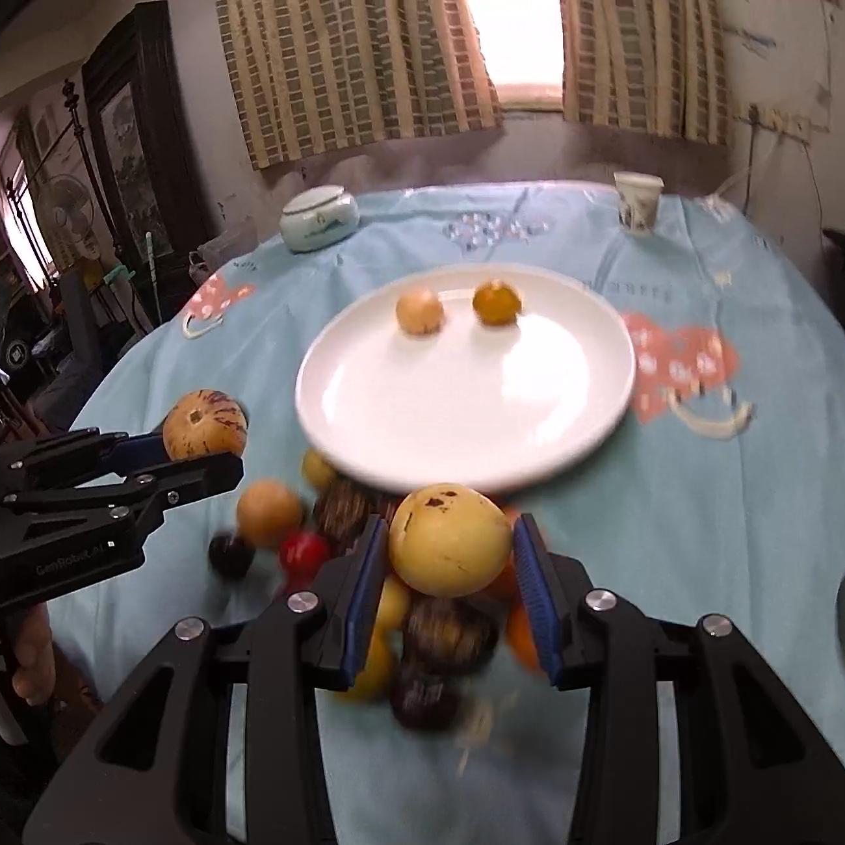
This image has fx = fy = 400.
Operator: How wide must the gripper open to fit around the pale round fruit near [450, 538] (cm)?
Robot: 3.9
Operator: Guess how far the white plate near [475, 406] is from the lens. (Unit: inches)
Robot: 11.3
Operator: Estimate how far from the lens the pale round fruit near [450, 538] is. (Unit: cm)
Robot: 11.6
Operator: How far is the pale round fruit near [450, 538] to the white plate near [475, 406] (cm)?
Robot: 17.8
